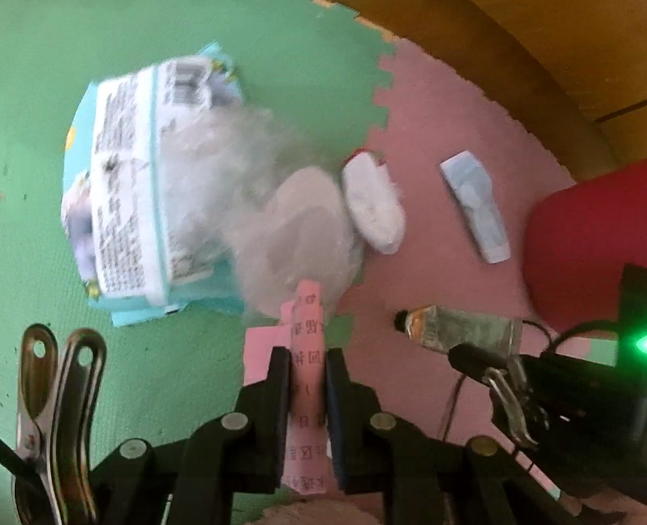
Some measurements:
When the white fluffy wad at [372, 206] and the pink mat at [434, 131] are compared by distance to the camera, the closer is the white fluffy wad.
In camera coordinates, the shiny tube at [455, 329] has a depth of 21.0 centimeters.
The range from the camera to the blue paper pack at [128, 195] is 16.8 centimeters.
